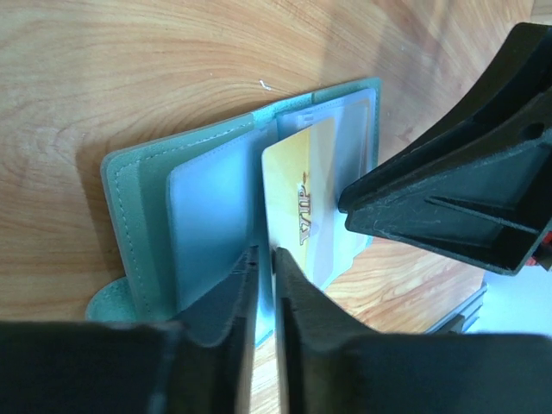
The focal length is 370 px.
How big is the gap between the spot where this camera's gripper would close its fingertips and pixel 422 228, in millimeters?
74

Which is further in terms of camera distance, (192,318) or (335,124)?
(335,124)

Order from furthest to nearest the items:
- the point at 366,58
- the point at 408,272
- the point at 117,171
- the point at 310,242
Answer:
the point at 408,272 → the point at 366,58 → the point at 310,242 → the point at 117,171

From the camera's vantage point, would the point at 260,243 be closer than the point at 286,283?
No

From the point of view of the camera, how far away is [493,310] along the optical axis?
2.427 feet

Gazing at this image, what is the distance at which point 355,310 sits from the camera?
268 millimetres

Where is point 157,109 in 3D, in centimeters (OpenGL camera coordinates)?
(-3.7, 3.0, -11.4)

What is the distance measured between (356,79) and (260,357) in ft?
0.501

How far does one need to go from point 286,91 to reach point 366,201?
0.192 feet

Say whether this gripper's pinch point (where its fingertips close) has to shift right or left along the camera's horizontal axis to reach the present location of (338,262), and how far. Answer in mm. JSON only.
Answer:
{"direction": "right", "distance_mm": 37}

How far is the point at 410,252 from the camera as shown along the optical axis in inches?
13.07

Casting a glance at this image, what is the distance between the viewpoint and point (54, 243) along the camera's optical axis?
3.93 inches

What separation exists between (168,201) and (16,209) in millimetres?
40

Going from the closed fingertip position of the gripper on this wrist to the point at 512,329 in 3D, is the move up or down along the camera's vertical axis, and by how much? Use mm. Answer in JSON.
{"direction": "down", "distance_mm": 219}

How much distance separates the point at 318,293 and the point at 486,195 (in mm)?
108

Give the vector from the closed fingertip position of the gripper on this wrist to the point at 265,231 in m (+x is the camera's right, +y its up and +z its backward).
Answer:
(0.000, 0.009, -0.001)

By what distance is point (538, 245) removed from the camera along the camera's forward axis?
170 mm

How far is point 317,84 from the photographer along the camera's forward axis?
17.4cm

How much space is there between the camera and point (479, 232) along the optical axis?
0.173 m

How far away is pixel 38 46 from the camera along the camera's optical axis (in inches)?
3.43

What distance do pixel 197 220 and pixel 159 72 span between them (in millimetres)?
47

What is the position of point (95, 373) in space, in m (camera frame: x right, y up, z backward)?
(-0.015, -0.014, -0.030)

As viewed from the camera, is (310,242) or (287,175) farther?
(310,242)

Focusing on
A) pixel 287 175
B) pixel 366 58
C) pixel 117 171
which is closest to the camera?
pixel 117 171

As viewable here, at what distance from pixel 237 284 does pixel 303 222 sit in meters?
0.062

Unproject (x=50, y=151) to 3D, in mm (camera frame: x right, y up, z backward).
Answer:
(-58, 14, -94)

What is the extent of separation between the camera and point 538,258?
170 mm
